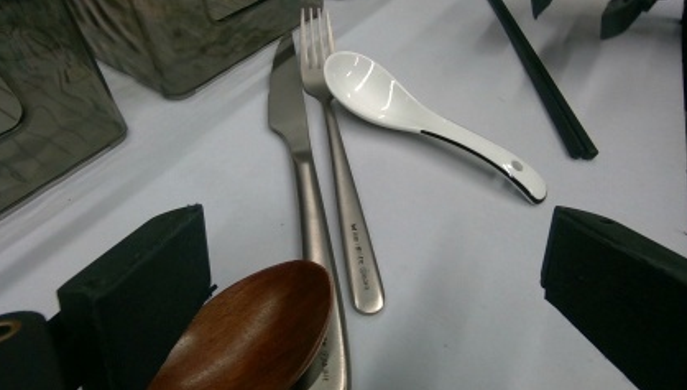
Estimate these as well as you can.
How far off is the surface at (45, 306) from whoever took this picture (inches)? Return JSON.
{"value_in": 5}
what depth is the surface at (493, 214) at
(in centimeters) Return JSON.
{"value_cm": 17}
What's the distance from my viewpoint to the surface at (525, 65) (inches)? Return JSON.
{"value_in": 10}
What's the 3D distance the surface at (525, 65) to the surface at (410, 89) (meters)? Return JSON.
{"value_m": 0.10}
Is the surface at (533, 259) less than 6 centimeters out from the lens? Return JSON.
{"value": false}
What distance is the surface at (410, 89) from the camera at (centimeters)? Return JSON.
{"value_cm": 23}
